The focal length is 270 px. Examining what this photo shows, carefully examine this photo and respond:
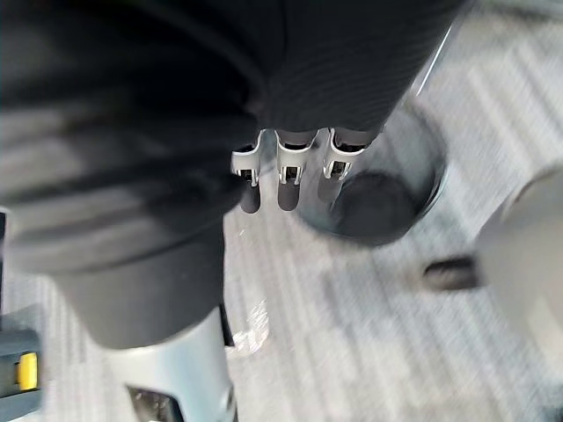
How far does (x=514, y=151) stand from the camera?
48.3 centimetres

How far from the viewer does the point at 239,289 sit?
686 mm

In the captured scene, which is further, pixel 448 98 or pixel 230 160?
pixel 448 98

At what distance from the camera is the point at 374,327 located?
53.6 centimetres

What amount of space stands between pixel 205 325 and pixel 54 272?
0.108 feet

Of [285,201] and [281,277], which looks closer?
[285,201]

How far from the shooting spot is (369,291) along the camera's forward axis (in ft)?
1.806

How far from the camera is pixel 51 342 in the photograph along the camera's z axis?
3.295 ft

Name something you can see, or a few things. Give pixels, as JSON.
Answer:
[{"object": "small black mesh bin", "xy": [380, 195]}]

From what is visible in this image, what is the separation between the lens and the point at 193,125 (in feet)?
0.159

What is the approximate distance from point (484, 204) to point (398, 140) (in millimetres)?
203

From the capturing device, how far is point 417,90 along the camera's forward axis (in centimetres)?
56.5

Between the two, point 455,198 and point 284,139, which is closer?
point 284,139

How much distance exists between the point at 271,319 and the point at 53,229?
637 mm

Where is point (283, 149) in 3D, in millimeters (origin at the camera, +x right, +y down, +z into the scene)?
(5, -36, 131)

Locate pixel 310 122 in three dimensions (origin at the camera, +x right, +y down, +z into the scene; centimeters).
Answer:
(1.2, -3.1, 8.4)

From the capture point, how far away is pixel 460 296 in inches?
19.11

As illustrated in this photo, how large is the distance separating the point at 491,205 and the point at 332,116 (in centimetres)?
55.8
